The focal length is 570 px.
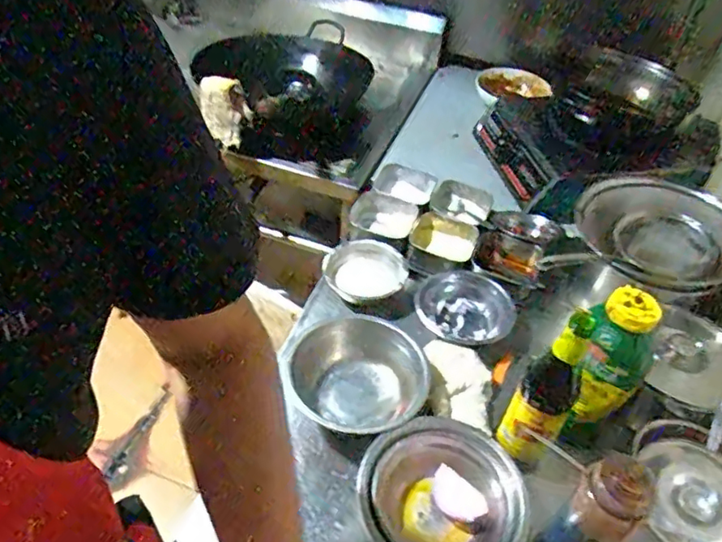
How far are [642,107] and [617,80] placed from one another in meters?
0.084

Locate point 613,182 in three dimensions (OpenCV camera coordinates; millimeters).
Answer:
(445, -155, 1009)

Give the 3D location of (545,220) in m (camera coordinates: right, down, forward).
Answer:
(0.353, -0.097, 1.091)

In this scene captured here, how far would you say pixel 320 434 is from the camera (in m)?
0.745

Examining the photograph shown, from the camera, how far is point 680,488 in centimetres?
65.1

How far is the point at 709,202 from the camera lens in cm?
92.8

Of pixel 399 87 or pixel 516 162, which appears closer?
pixel 516 162

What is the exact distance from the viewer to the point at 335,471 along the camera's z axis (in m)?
0.718

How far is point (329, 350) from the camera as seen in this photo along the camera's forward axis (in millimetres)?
814

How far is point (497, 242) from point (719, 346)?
388 mm

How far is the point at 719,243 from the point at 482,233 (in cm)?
37.3

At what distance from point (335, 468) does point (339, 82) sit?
1.156m

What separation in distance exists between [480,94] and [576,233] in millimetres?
609

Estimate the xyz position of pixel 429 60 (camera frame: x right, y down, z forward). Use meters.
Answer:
(0.204, -0.629, 1.713)

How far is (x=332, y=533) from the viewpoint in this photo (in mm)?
672

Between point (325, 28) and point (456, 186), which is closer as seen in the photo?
point (456, 186)

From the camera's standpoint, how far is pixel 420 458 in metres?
0.717

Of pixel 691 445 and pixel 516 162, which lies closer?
pixel 691 445

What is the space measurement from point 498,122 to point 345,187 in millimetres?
401

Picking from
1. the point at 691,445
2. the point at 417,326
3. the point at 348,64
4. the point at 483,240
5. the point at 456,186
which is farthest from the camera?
the point at 348,64

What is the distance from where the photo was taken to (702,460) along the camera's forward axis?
670 millimetres

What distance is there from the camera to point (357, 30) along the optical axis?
1.893 meters

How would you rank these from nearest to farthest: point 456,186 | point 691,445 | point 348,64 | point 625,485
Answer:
1. point 625,485
2. point 691,445
3. point 456,186
4. point 348,64
